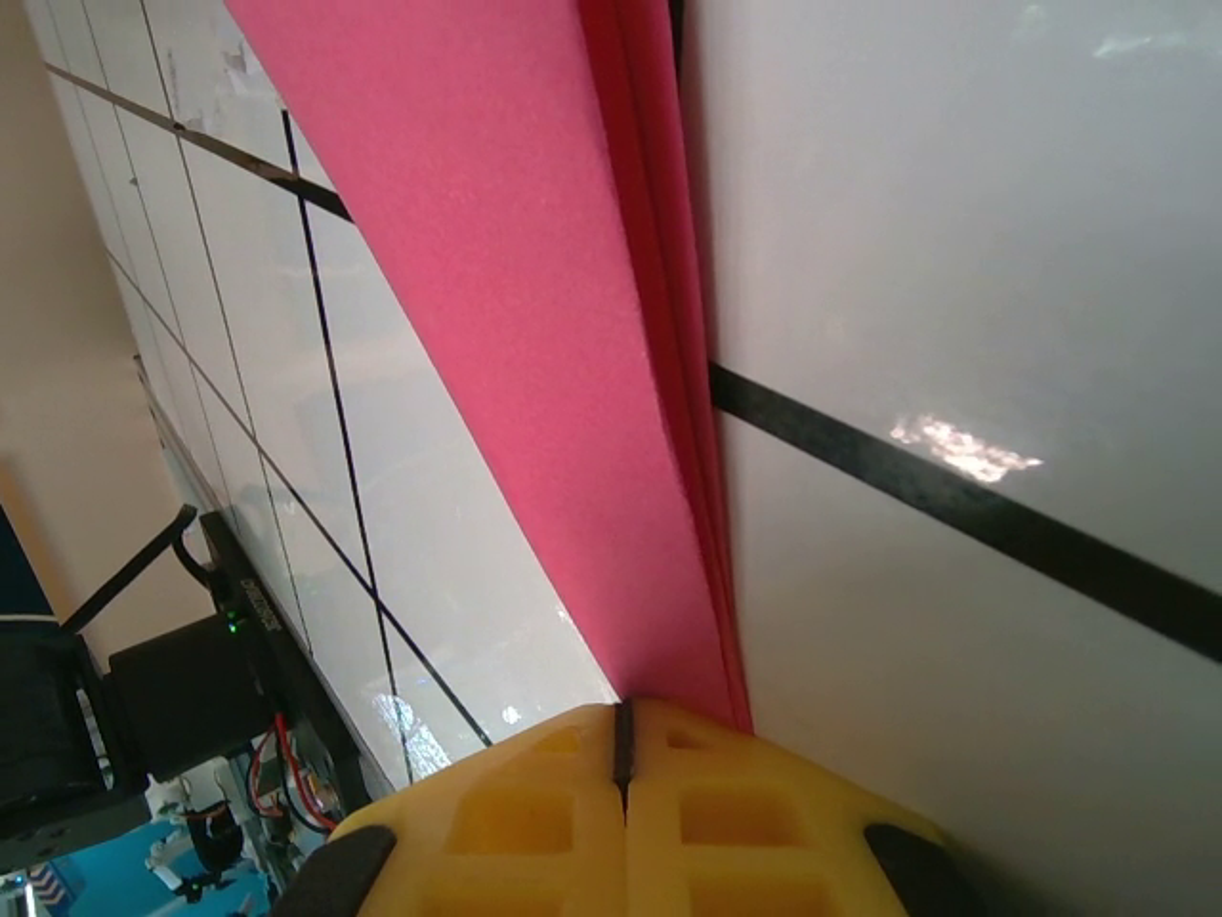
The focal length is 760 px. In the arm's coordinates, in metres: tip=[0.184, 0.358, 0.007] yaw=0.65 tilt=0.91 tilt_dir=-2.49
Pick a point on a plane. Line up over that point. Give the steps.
Plane: at (516, 325)
Spot straight below the gripper: (657, 726)
Error right in the picture ≈ -0.015 m
Error up in the picture ≈ 0.050 m
Picture right, in the arm's axes = (cos(yaw), sin(yaw)) = (cos(0.65), sin(0.65)) = (0.796, 0.605)
Picture up, in the arm's axes = (-sin(yaw), cos(yaw)) = (-0.605, 0.796)
Move = error right · picture right + error up · picture up = -0.015 · (0.796, 0.605) + 0.050 · (-0.605, 0.796) = (-0.042, 0.031) m
Target = tip + move = (0.184, 0.358) + (-0.042, 0.031) = (0.142, 0.389) m
Length of the move = √((-0.042)² + 0.031²) = 0.052 m
Lined up before the move (within 0.02 m)? 0.052 ≥ 0.02, so no
